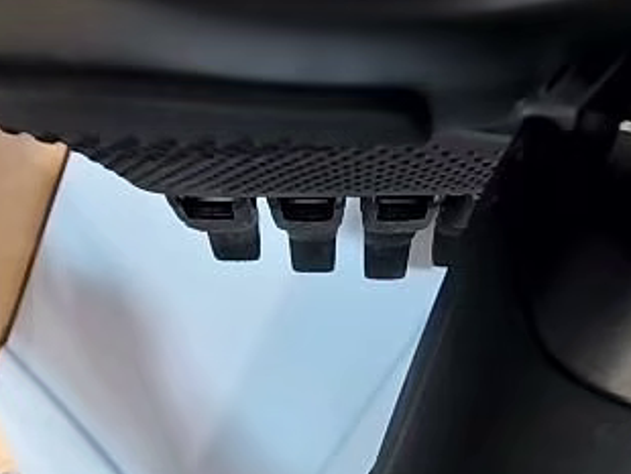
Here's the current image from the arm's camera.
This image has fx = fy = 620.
[request] I want to know how far the point at 302,241 is from the point at 424,470. Use cm. No need to be exact. Don't use digits.
[reply] eleven centimetres
[request] Where along the depth axis is the point at 231,145, counting from the camera? Use cm. No need to be exact. Don't use digits.
[reply] seven centimetres
[request] Compute the depth of the point at 424,470 in camera coordinates. Use cm. No need to be exact. Don't use digits.
[reply] seven centimetres
[request] Is the point at 391,180 in excess of 16 centimetres from the lens? Write 1 for yes and 0 for no.
[reply] 0
